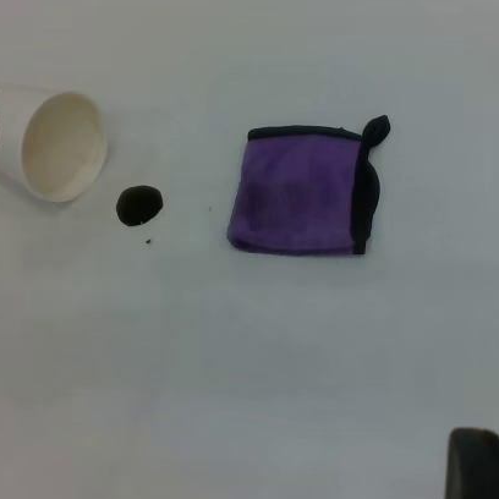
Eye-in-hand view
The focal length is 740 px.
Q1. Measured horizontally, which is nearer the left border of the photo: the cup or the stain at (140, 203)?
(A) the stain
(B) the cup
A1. B

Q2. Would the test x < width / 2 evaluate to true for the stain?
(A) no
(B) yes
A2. B

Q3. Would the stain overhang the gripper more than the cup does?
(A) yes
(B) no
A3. B

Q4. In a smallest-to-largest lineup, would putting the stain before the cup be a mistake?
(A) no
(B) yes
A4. A

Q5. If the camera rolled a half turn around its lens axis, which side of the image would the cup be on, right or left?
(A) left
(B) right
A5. B

